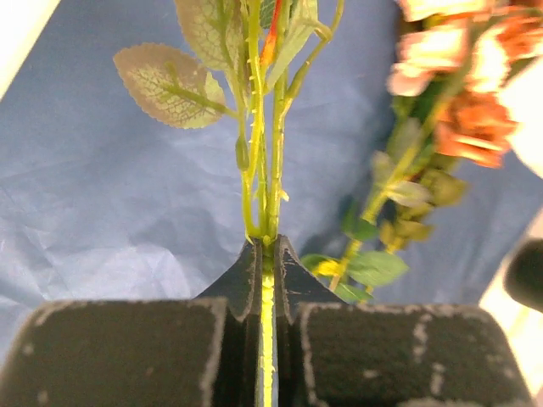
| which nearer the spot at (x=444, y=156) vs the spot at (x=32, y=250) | The spot at (x=32, y=250). |
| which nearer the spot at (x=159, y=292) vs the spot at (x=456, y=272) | The spot at (x=159, y=292). |
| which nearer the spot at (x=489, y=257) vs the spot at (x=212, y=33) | The spot at (x=212, y=33). |
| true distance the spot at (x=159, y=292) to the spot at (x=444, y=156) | 223 millimetres. |
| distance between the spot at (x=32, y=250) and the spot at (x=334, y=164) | 201 millimetres. |
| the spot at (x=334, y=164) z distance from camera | 258 millimetres. |
